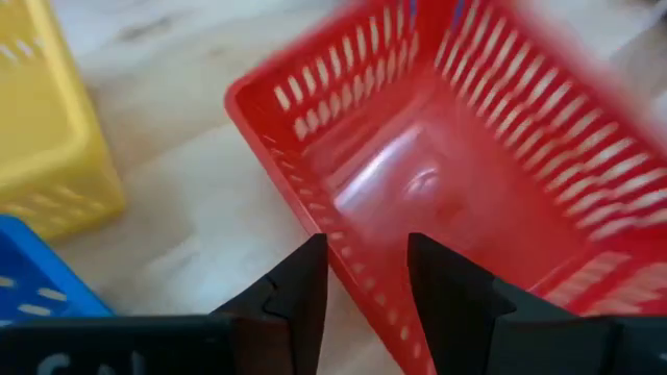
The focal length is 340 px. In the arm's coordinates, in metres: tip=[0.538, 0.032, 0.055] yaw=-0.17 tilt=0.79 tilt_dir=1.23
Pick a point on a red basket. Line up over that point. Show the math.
Red basket: pixel (429, 126)
Going straight down, the gripper lands at: (338, 279)
Gap right in the picture ≈ 0.048 m
Gap up in the picture ≈ 0.080 m
Picture right, in the arm's axes = (cos(yaw), sin(yaw)) = (cos(-0.17), sin(-0.17)) = (0.986, -0.169)
Picture up, in the arm's axes = (-sin(yaw), cos(yaw)) = (0.169, 0.986)
Move = gap right · picture right + gap up · picture up = 0.048 · (0.986, -0.169) + 0.080 · (0.169, 0.986) = (0.061, 0.071) m
New position = tip + move = (0.538, 0.032) + (0.061, 0.071) = (0.599, 0.103) m
Distance to move = √(0.061² + 0.071²) = 0.094 m
Lined up before the move (within 0.02 m)? 0.094 ≥ 0.02, so no
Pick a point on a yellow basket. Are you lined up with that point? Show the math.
Yellow basket: pixel (60, 194)
Going straight down, the gripper lands at: (338, 279)
Gap right in the picture ≈ -0.103 m
Gap up in the picture ≈ 0.018 m
Picture right, in the arm's axes = (cos(yaw), sin(yaw)) = (cos(-0.17), sin(-0.17)) = (0.986, -0.169)
Picture up, in the arm's axes = (-sin(yaw), cos(yaw)) = (0.169, 0.986)
Move = gap right · picture right + gap up · picture up = -0.103 · (0.986, -0.169) + 0.018 · (0.169, 0.986) = (-0.099, 0.035) m
New position = tip + move = (0.538, 0.032) + (-0.099, 0.035) = (0.439, 0.067) m
Distance to move = √((-0.099)² + 0.035²) = 0.105 m
Lined up (within 0.02 m)? 0.105 ≥ 0.02, so no
